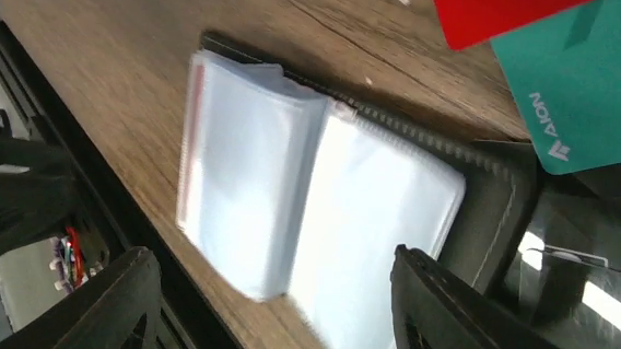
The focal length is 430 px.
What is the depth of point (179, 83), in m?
0.239
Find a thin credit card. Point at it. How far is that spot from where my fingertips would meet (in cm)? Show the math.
Where the fingertips would meet: pixel (276, 273), depth ≈ 9.5 cm
Thin credit card: pixel (559, 61), depth ≈ 10.6 cm
Ahead = object depth − fingertip depth = 10.6 − 9.5 = 1.1 cm
Right of the fingertips ≈ 7.1 cm
Down from the fingertips ≈ -4.9 cm
Straight-line distance = √(ahead² + right² + down²) = √(1.1² + 7.1² + (-4.9)²) = 8.7 cm
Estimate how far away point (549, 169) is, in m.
0.111
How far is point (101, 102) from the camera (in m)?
0.322
